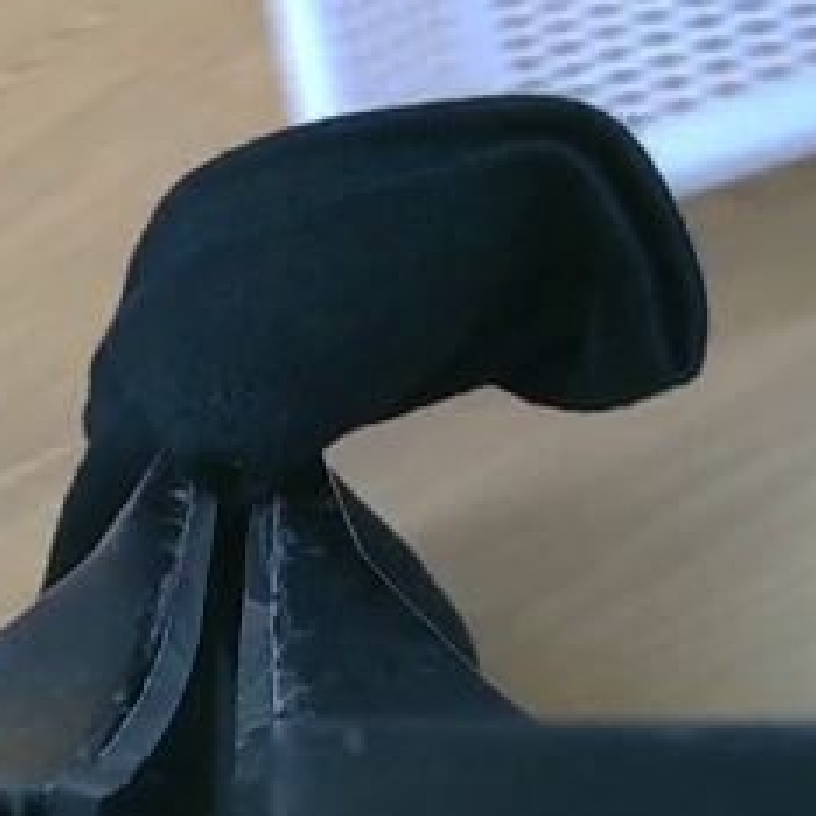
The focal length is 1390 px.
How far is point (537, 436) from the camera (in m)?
0.456
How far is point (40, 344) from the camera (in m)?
0.563
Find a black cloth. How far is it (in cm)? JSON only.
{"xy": [351, 271], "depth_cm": 13.5}
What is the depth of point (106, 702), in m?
0.079
